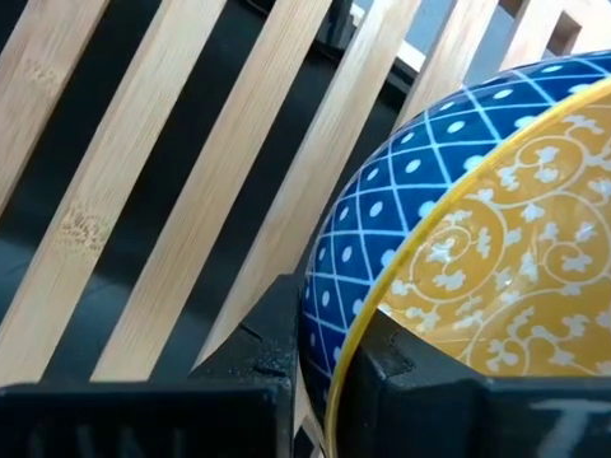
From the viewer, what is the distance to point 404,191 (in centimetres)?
7.9

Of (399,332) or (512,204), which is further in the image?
(512,204)

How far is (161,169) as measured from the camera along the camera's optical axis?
269mm

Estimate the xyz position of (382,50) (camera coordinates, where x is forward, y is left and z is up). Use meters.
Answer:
(0.133, -0.024, 0.057)

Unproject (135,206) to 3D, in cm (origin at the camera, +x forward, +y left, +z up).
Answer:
(26.6, 11.3, 1.5)

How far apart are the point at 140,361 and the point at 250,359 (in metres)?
0.069

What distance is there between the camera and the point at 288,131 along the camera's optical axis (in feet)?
0.971

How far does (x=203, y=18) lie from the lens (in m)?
0.113

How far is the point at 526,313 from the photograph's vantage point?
14.8cm

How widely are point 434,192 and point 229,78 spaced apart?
0.237 m

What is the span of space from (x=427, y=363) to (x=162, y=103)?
3.66 inches

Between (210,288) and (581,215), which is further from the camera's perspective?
(210,288)

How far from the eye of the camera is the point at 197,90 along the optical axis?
27.1 cm

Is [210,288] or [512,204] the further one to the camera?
[210,288]

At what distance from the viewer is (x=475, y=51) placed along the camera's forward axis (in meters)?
0.147

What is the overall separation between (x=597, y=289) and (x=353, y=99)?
10.2 cm

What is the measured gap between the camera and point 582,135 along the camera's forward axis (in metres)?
0.116

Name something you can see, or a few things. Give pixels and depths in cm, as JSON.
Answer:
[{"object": "yellow bowl", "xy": [533, 256], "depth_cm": 14.4}]
